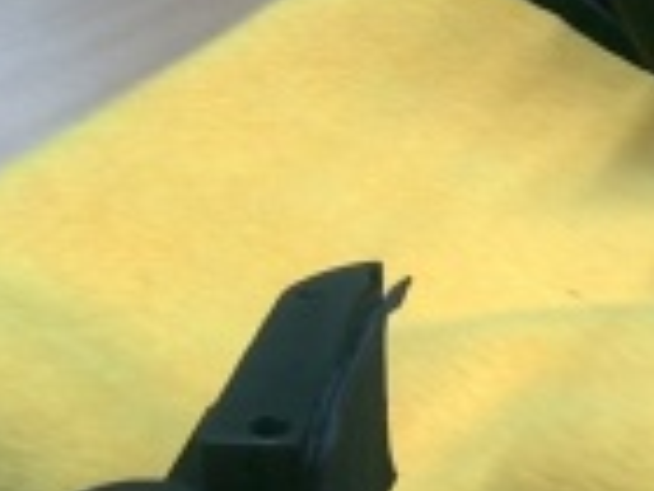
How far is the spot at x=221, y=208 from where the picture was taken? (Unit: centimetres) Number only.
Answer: 21.3
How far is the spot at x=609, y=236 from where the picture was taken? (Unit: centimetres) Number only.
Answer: 21.6
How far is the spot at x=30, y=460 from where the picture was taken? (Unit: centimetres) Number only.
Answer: 15.5
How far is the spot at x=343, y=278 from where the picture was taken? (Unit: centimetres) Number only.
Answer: 10.1
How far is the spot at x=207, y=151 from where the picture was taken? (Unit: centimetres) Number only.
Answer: 22.2
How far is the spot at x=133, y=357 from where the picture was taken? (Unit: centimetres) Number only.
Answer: 17.8
